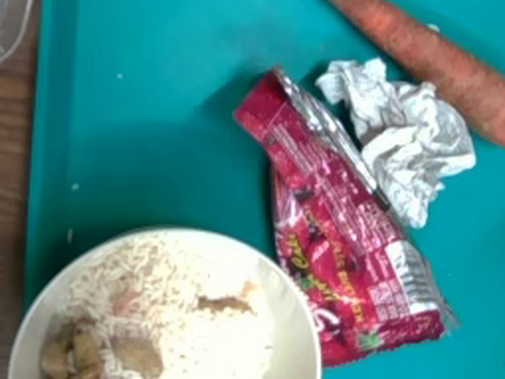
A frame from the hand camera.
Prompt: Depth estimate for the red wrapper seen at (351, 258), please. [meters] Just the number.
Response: 0.270

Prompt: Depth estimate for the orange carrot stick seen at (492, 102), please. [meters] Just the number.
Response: 0.279

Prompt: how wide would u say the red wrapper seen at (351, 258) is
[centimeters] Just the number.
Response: 4.8

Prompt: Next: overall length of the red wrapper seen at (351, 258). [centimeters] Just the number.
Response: 12.8

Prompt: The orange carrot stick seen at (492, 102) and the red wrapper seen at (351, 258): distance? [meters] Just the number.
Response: 0.091

